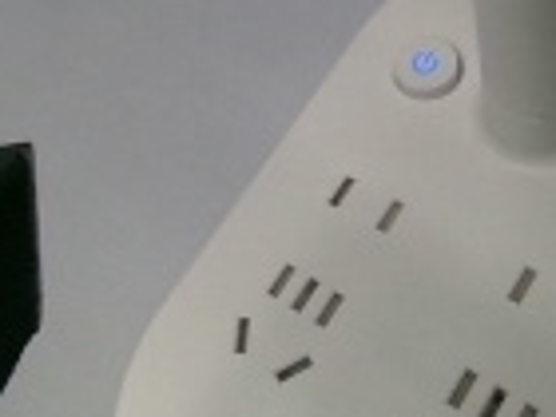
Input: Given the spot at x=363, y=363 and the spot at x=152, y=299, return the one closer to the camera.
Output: spot at x=363, y=363
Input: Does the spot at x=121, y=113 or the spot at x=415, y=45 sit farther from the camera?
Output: spot at x=121, y=113
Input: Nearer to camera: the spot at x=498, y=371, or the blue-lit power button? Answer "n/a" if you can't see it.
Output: spot at x=498, y=371
